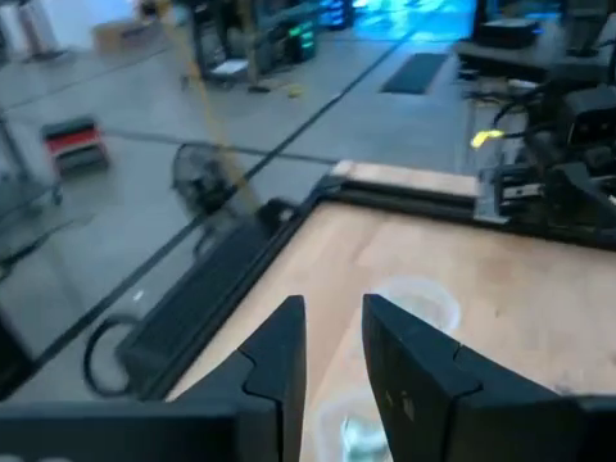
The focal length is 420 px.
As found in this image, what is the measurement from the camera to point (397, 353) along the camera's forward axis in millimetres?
80

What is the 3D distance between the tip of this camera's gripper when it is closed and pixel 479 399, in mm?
55

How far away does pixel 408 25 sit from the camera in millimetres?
5129

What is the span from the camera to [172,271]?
201.9cm

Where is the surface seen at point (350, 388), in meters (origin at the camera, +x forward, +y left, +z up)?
(0.472, -0.048, -0.179)

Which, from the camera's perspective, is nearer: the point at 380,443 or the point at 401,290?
the point at 380,443

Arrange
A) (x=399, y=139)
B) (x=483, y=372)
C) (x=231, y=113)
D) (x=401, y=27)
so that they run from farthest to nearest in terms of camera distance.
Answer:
(x=401, y=27)
(x=231, y=113)
(x=399, y=139)
(x=483, y=372)

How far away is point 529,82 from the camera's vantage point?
3.321ft

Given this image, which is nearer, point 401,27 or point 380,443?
point 380,443

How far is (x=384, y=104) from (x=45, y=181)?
2.73m

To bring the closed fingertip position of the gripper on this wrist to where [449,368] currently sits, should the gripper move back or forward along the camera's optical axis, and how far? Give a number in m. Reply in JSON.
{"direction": "back", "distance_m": 0.043}

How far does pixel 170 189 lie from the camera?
270.8 centimetres

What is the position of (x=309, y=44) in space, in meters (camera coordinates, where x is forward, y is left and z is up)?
(4.931, -0.018, 2.212)

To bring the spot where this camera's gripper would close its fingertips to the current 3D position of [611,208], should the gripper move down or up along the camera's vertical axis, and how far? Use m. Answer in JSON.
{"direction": "up", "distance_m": 0.040}

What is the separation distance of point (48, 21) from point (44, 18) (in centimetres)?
4.9

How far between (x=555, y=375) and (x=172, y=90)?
187.13 inches

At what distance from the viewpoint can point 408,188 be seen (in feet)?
2.59

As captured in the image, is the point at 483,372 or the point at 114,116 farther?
the point at 114,116

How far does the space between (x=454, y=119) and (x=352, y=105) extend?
0.90 meters

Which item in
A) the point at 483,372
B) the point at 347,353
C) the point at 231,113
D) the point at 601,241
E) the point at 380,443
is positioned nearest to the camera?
the point at 483,372

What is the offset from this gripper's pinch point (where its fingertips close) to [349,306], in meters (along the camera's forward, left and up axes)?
(0.468, -0.051, -0.084)

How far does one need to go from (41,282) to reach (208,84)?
3.23 metres

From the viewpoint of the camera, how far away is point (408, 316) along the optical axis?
3.61 inches

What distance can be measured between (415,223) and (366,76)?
4.00 m

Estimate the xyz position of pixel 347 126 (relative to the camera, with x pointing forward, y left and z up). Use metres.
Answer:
(3.334, -0.308, 0.833)

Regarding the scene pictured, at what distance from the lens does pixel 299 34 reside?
4.80 metres

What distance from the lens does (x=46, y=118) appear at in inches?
159.32
